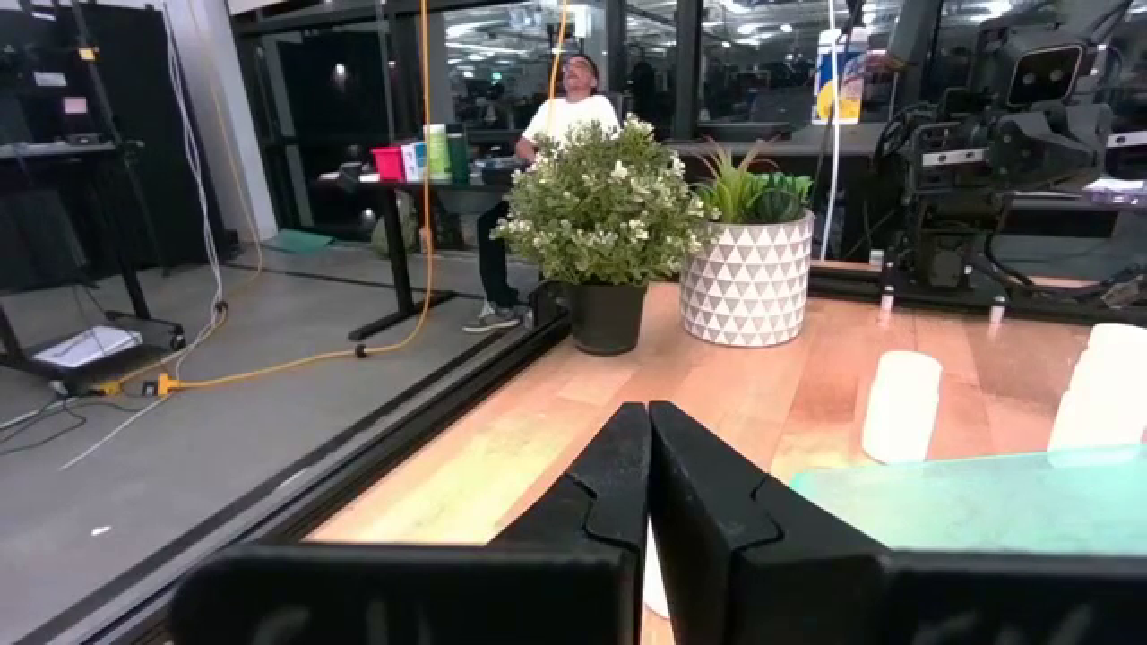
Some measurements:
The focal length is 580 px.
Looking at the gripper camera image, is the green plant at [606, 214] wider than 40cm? No
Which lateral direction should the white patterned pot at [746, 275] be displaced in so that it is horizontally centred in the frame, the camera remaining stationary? Left
